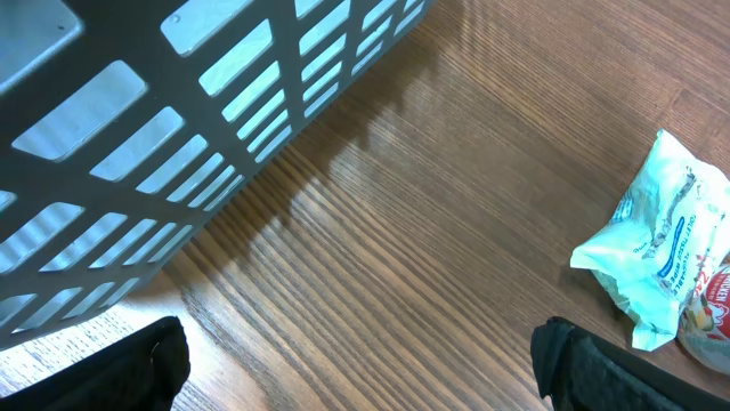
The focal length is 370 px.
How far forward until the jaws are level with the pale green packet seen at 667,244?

Roughly 113 millimeters.

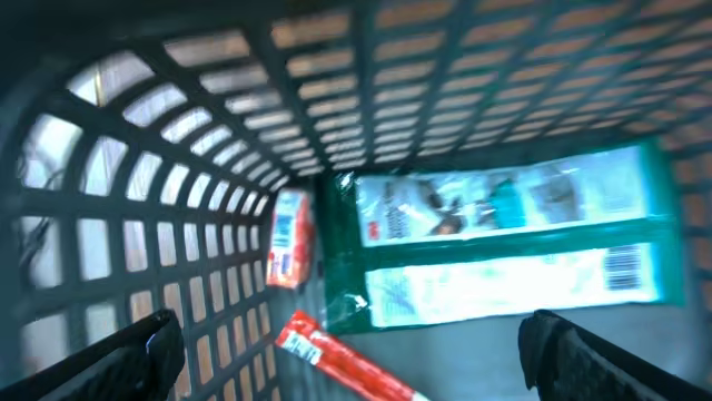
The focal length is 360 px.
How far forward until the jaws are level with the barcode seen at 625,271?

Roughly 178 millimeters.

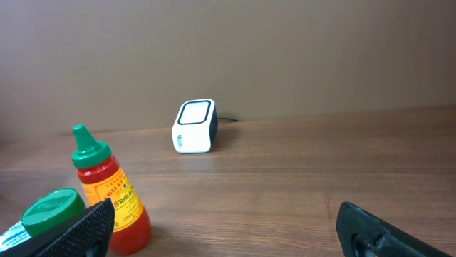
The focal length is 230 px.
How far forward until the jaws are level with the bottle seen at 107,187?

Roughly 141 millimeters.

